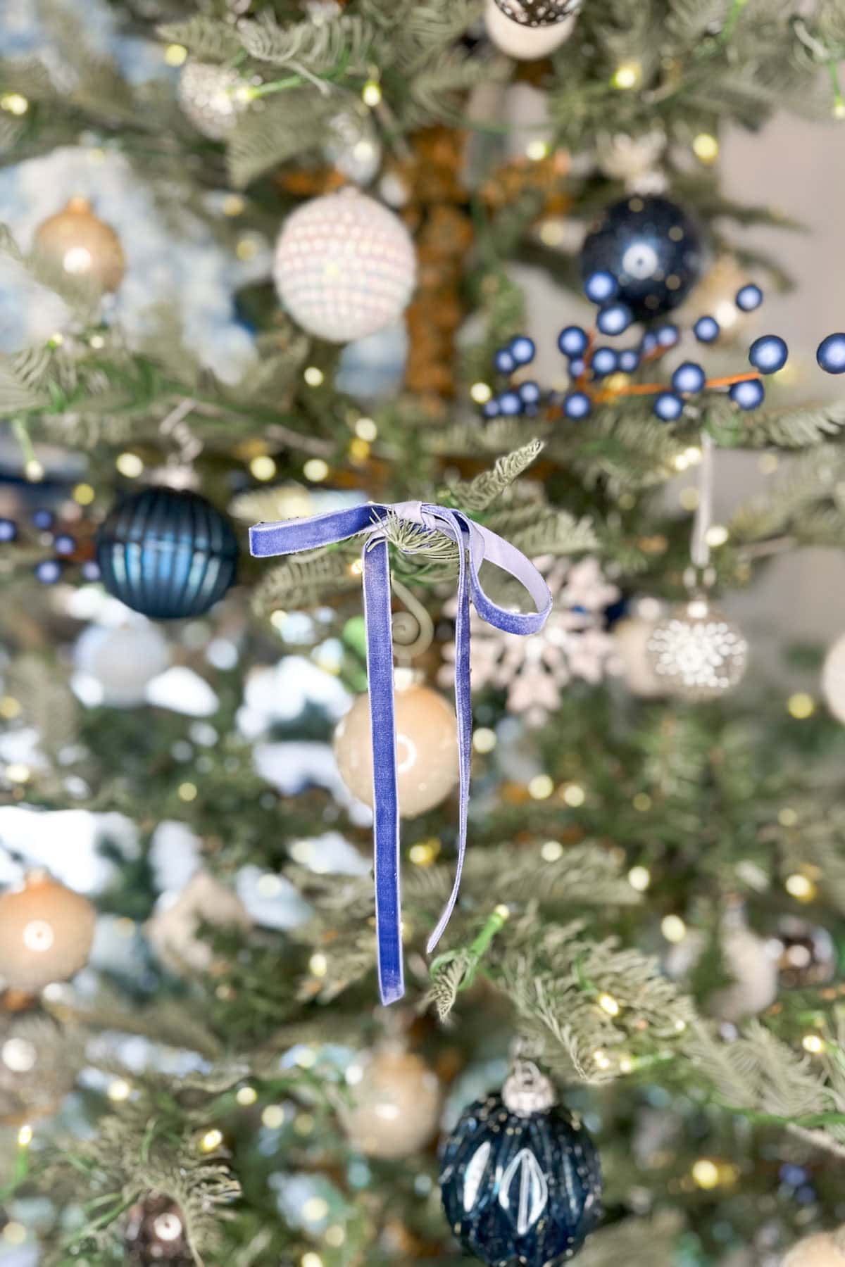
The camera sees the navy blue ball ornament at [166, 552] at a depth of 83.2cm.
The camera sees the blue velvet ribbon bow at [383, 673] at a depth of 67.2cm.
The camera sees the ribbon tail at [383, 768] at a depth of 67.7cm.
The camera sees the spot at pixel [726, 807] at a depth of 103.6cm.
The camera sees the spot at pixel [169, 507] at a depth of 84.5cm.
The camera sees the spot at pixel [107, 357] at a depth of 82.3cm.
